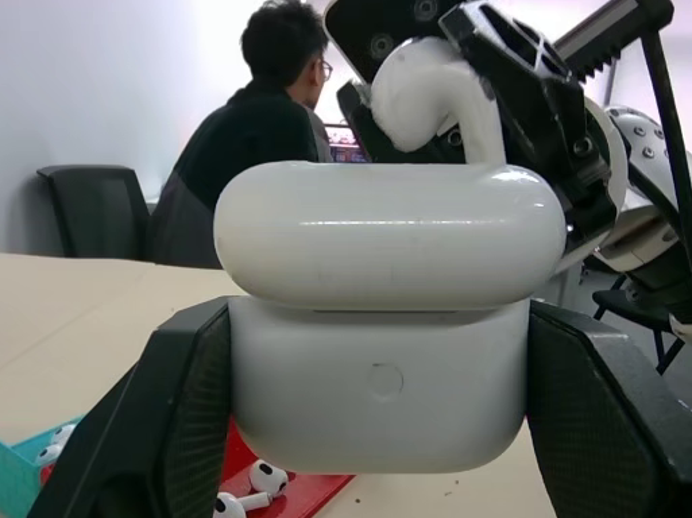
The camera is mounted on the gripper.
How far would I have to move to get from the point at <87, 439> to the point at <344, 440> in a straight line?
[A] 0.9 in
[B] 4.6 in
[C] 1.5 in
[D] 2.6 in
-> C
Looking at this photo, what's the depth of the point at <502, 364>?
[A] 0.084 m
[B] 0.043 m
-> A
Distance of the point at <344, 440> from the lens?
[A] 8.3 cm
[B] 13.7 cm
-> A
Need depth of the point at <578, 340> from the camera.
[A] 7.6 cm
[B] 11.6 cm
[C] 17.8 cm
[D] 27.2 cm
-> A
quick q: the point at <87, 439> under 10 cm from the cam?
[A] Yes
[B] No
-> A
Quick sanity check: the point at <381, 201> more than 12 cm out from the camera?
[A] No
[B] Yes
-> A
